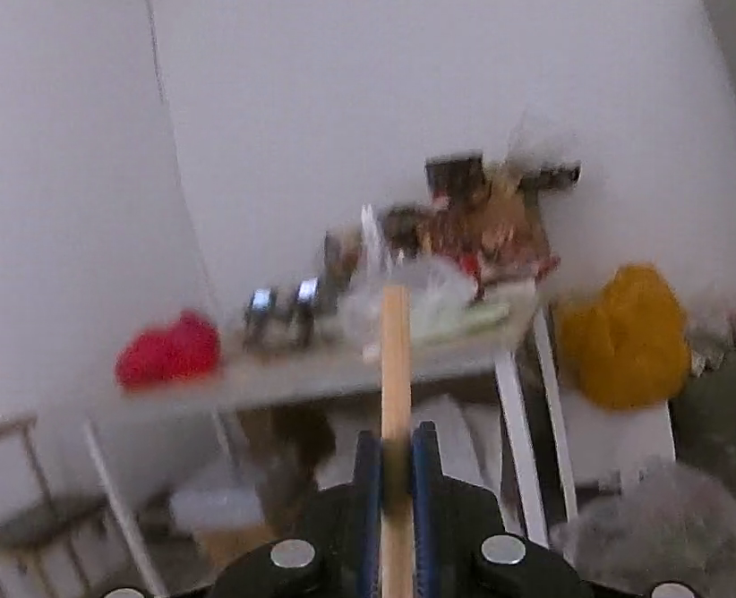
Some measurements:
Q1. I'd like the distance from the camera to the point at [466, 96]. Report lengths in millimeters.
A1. 2024 millimeters.

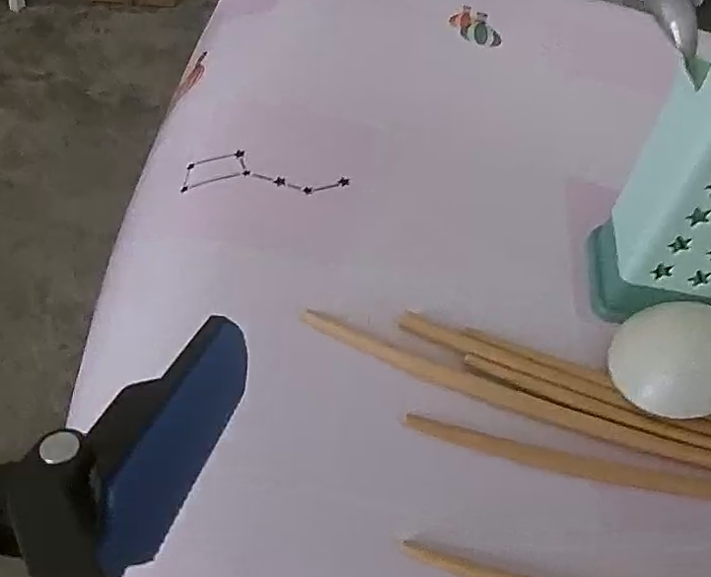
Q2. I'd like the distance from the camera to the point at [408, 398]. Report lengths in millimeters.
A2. 221 millimeters.

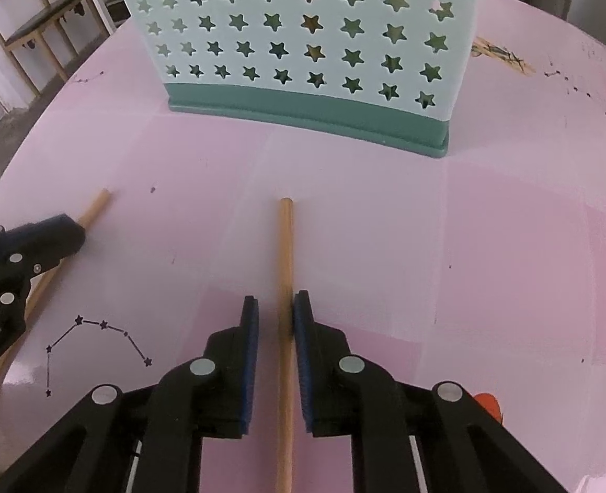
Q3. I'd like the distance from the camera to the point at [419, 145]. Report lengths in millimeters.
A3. 162 millimeters.

